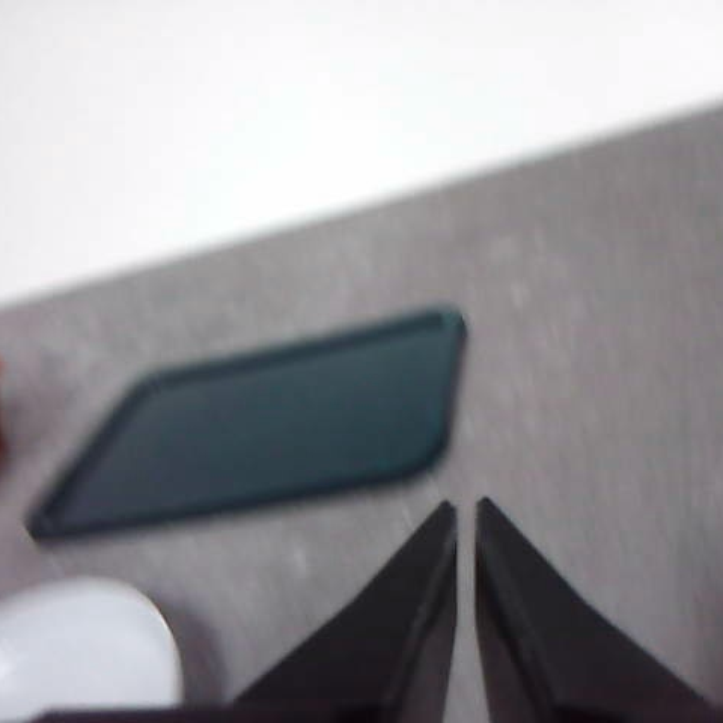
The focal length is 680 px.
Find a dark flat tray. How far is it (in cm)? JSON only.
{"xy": [262, 424], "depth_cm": 42.5}
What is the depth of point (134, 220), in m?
0.767
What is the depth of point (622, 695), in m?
0.067
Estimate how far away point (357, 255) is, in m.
0.623
